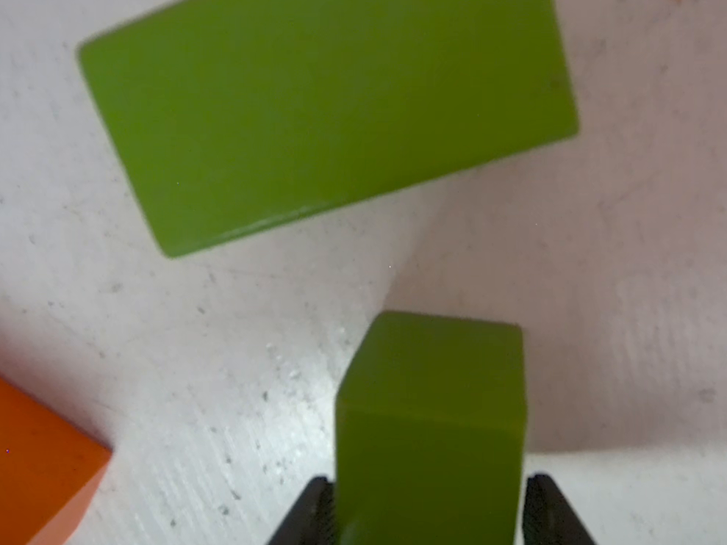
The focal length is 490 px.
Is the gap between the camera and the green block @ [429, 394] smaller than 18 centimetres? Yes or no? Yes
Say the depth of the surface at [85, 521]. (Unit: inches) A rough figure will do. 6 inches
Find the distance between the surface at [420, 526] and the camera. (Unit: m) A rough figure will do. 0.08 metres
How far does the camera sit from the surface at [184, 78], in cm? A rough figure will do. 7 centimetres
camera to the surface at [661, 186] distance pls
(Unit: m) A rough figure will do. 0.08 metres
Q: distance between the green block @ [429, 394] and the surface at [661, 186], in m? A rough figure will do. 0.05 metres
